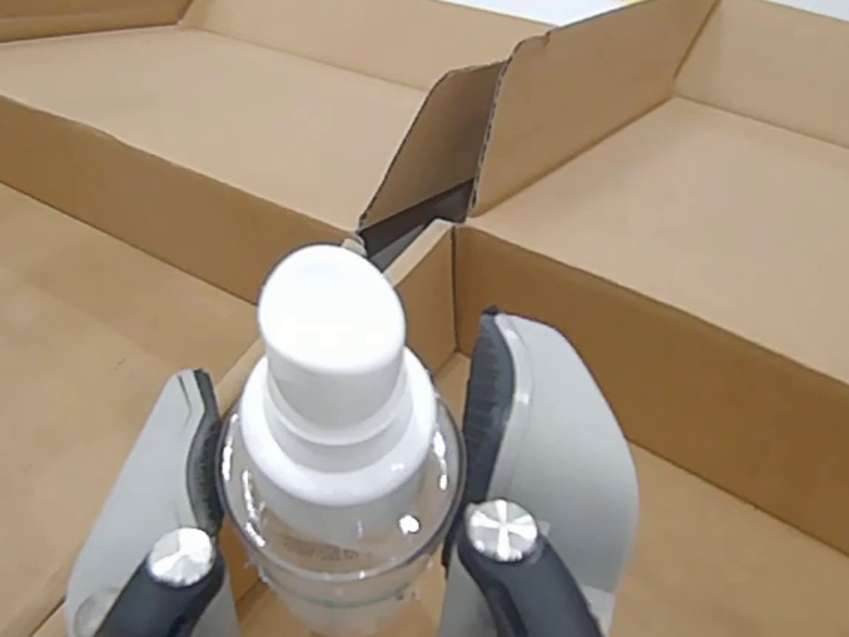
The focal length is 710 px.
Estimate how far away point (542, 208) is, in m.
0.25
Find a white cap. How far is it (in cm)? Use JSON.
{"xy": [340, 406], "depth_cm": 8.5}
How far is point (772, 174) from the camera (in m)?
0.28
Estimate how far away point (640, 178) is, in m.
0.27
